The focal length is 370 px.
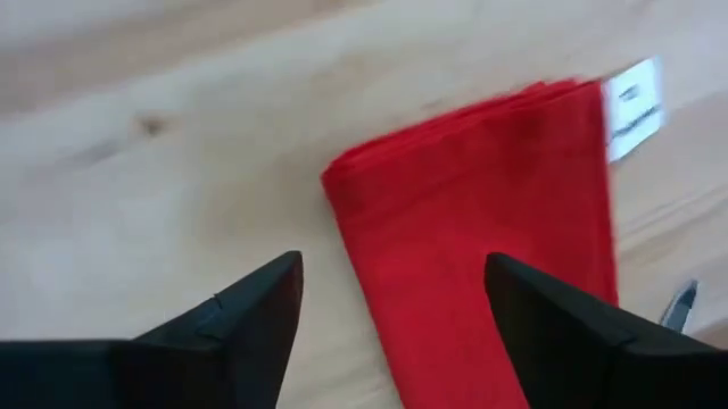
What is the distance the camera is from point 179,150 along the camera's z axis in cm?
13.6

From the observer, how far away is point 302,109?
142 mm

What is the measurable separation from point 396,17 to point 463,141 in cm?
5.5

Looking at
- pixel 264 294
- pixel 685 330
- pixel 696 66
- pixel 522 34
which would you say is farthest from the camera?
pixel 685 330

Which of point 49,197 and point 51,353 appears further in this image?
point 49,197

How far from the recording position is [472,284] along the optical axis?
6.70 inches

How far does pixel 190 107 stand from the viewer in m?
0.133

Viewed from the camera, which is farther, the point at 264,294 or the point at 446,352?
the point at 446,352

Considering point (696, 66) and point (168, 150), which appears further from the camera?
point (696, 66)

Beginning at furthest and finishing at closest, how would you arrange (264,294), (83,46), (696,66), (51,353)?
(696,66) > (83,46) > (264,294) > (51,353)

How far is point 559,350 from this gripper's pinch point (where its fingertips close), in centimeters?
4.7

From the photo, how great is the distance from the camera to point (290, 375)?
167mm

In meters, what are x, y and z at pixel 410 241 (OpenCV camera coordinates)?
(0.018, 0.014, 0.157)

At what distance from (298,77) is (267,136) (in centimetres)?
2.5

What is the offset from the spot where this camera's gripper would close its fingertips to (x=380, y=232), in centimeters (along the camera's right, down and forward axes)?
(-0.5, -0.9, 4.4)

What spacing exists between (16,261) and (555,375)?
0.176 metres

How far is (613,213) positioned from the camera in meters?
0.184

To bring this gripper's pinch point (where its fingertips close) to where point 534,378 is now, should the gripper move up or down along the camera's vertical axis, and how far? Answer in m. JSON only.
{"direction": "down", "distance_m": 0.019}

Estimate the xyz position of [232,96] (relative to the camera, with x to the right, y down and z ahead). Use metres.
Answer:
(-0.050, -0.041, 0.135)

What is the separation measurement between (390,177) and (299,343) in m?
0.084

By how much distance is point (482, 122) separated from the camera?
0.495 feet

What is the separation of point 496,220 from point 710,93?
0.421 feet

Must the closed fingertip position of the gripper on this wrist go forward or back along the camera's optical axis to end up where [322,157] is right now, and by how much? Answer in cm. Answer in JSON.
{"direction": "forward", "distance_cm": 3.8}

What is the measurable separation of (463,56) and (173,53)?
0.110 metres

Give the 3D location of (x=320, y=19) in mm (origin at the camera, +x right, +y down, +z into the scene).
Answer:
(-17, -70, 136)

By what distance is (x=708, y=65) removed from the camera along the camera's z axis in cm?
17.6

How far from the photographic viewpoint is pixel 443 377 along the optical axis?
18.0cm
